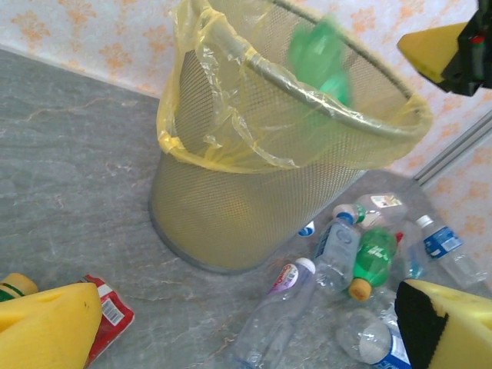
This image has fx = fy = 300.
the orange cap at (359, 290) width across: 1 inch
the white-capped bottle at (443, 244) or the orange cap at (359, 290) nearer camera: the orange cap
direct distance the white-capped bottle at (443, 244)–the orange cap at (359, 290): 12 inches
